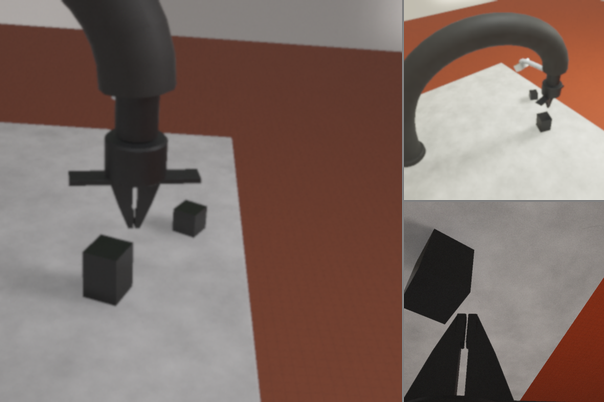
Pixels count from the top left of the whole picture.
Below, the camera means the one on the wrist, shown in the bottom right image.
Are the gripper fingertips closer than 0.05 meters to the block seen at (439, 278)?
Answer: Yes.
